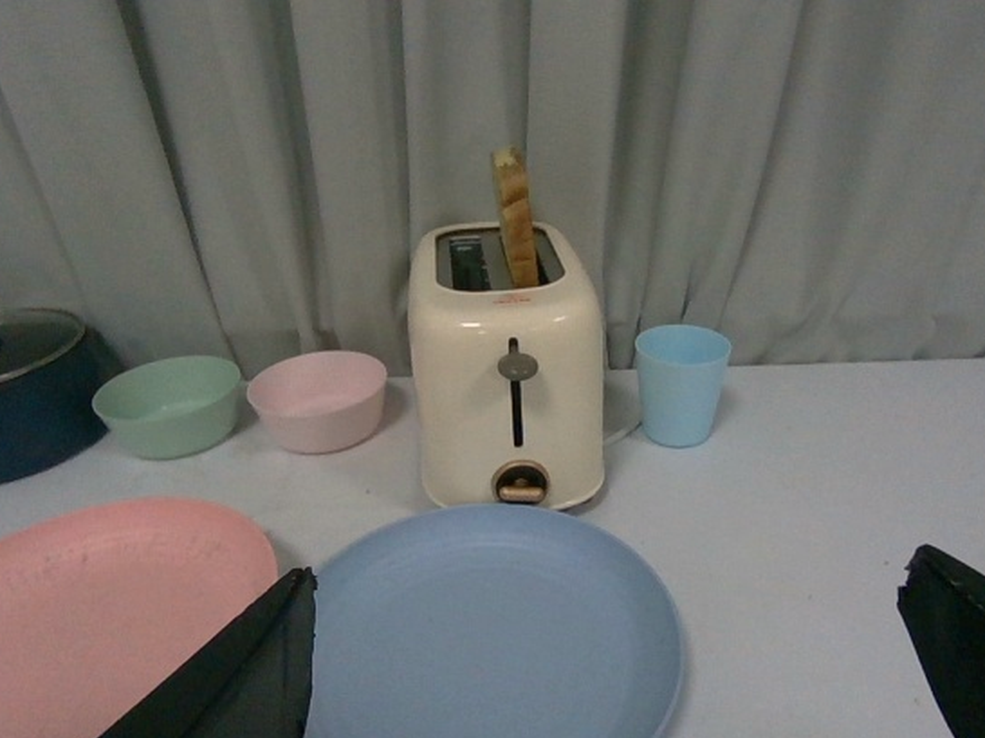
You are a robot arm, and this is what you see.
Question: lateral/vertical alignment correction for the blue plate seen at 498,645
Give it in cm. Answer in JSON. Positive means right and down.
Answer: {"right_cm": -2.3, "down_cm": 25.9}

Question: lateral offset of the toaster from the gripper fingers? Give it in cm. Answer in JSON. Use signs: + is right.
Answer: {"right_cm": -1.8}

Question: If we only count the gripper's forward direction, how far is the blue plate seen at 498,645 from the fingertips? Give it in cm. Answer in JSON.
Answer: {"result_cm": 21.9}

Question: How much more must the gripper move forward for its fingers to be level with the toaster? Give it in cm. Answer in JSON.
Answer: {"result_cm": 32.0}

